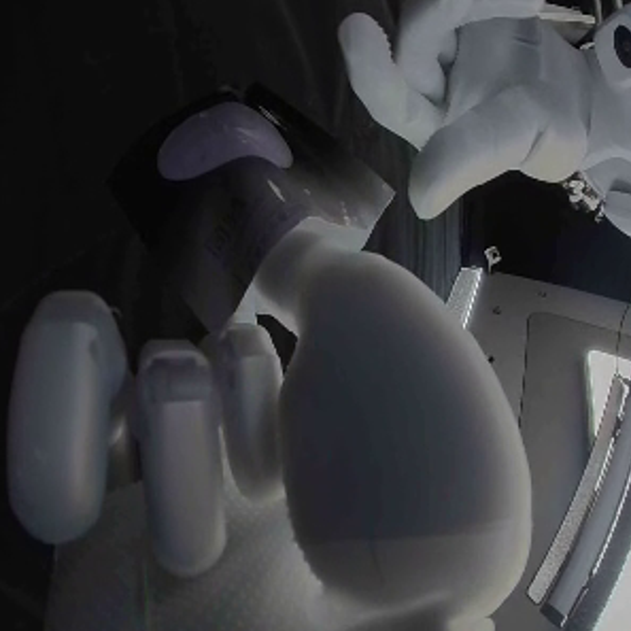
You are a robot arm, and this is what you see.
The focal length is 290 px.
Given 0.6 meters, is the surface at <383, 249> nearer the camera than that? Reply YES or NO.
NO
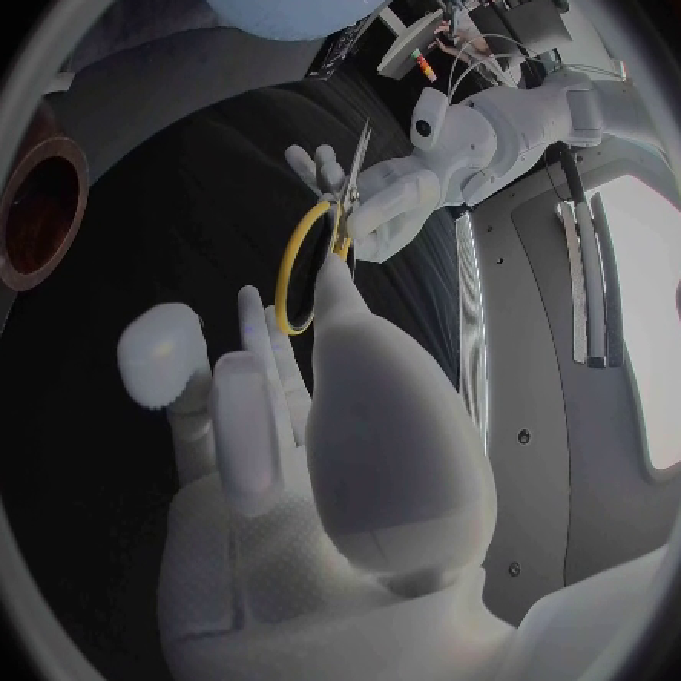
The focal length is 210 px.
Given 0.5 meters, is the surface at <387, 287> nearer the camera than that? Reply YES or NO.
NO
